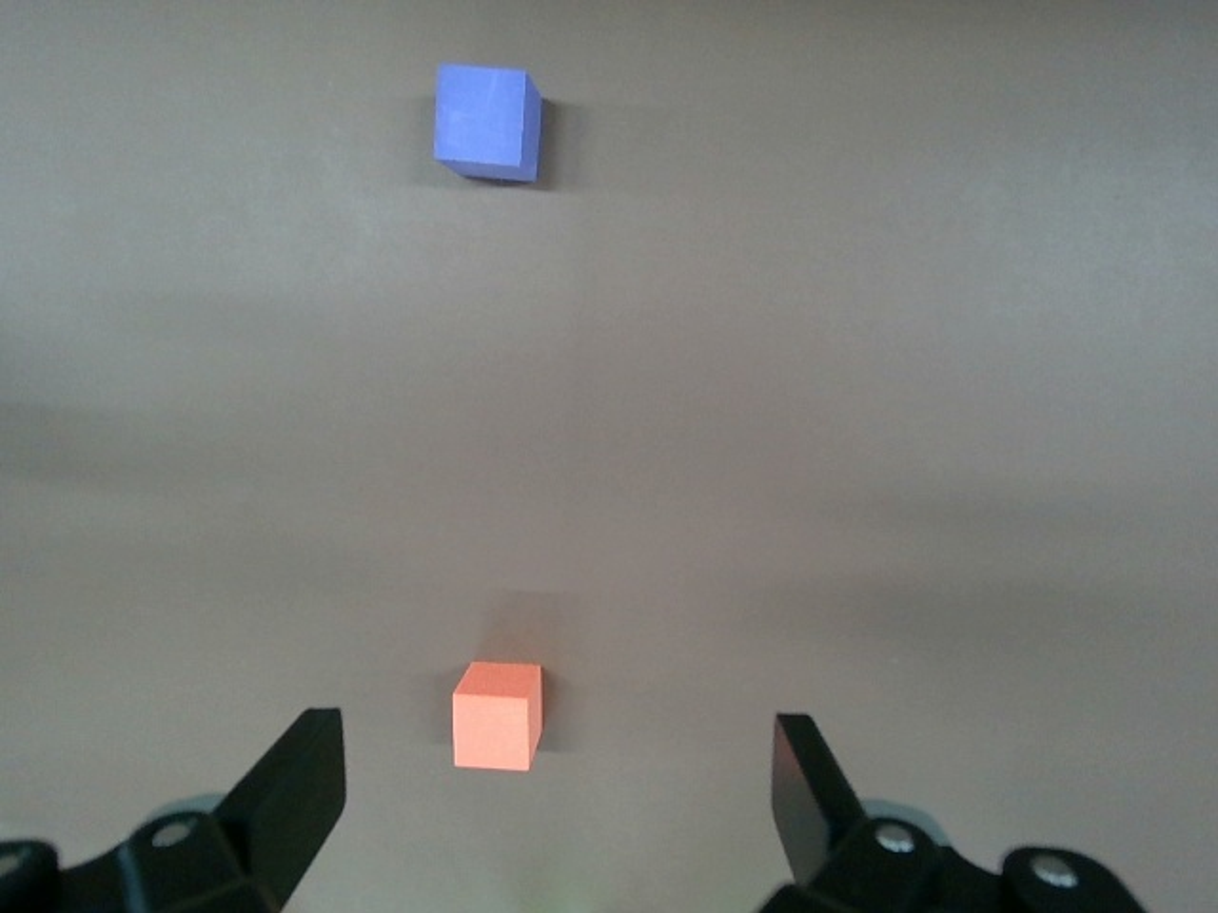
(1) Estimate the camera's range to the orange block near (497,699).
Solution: 57.5 centimeters
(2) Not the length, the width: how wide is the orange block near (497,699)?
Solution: 7.0 centimeters
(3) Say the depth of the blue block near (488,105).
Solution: 48.2 centimeters
